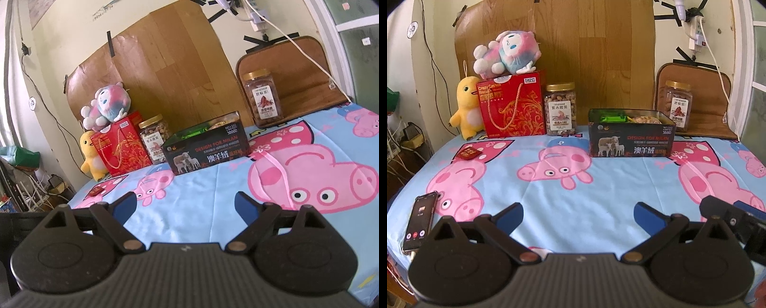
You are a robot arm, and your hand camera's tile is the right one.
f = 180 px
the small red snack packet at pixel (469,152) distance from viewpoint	43.7 centimeters
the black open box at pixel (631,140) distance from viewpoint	37.4 centimeters
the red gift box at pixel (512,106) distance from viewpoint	47.7 centimeters
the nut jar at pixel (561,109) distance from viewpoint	47.8 centimeters
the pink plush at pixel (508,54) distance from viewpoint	40.4 centimeters
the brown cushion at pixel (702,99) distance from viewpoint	54.2 centimeters
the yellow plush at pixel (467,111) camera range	48.4 centimeters
